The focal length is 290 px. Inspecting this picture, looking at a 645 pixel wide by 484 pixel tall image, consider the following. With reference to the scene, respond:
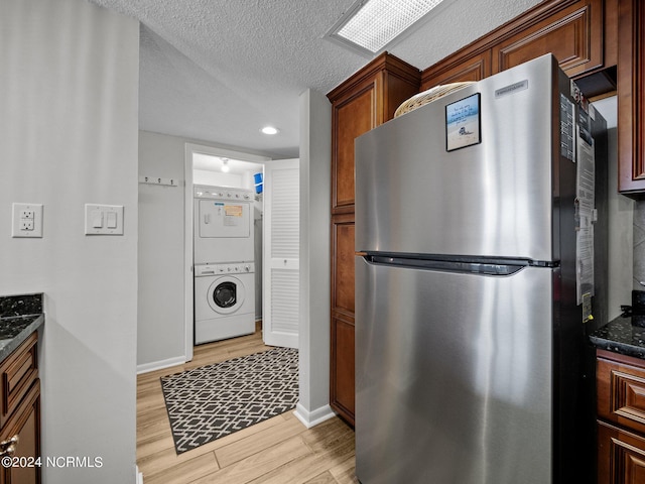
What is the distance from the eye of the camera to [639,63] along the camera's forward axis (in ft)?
3.31

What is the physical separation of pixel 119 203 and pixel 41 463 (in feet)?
3.61

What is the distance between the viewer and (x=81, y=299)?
1.27 m

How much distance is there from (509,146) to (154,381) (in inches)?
124

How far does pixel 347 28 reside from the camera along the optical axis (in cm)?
145

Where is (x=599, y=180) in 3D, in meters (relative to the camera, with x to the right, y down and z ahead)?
(1.18, -0.26, 1.24)

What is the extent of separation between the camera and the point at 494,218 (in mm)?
861

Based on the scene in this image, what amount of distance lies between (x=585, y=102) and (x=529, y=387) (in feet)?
3.24

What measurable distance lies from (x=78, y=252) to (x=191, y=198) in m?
1.94

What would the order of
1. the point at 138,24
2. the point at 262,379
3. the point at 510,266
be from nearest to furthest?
the point at 510,266, the point at 138,24, the point at 262,379

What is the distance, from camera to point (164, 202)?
297 centimetres

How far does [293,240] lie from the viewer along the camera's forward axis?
3.39m

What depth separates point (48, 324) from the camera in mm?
1208

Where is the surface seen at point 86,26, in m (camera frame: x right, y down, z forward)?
(-1.04, -0.95, 1.28)

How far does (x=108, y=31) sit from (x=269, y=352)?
2.97 m

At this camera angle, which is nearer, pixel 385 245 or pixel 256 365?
pixel 385 245

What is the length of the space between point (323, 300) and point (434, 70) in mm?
1616

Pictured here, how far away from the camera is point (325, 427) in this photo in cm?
199

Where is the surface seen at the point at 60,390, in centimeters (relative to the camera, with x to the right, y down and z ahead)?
(-110, 62, 122)

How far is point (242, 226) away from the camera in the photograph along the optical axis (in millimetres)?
3920

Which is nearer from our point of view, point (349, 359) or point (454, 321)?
point (454, 321)

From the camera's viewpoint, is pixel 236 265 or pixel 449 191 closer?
pixel 449 191

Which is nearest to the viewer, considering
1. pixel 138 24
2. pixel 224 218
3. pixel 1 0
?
pixel 1 0
